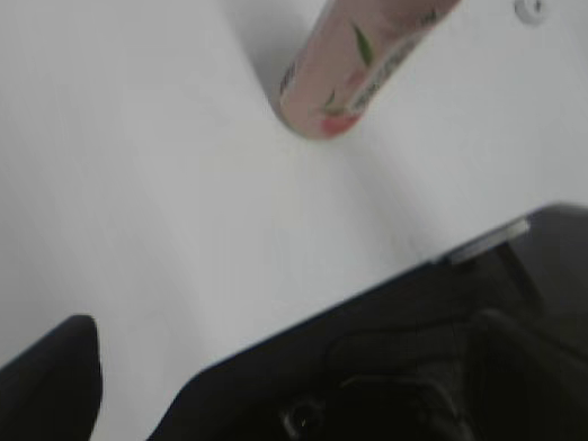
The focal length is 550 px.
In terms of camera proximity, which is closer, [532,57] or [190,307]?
[190,307]

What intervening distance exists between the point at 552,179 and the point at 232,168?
266 millimetres

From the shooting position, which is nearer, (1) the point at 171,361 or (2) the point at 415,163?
(1) the point at 171,361

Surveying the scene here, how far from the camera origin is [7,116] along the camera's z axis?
1.202ft

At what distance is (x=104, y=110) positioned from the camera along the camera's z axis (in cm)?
38.5

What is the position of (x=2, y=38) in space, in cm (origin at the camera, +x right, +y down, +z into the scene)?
(-20.7, -12.9, 38.4)

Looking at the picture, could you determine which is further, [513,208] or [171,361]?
[513,208]

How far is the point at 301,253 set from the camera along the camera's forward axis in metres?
0.39

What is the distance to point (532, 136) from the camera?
47.7 cm

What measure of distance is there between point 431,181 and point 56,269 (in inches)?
11.02

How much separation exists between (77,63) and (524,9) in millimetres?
400

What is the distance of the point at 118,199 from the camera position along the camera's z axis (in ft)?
1.21

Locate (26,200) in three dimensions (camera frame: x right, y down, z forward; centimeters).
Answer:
(-17.2, -1.3, 35.2)

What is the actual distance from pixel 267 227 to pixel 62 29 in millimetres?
210

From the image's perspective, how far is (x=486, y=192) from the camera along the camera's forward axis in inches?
17.65

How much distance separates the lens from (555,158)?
0.47m

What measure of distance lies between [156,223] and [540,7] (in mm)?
410

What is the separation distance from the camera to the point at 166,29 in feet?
1.37

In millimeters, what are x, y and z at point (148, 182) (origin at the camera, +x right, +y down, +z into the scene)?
(-100, -26, 377)

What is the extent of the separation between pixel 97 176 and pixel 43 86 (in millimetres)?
78

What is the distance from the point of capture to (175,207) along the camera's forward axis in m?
0.38
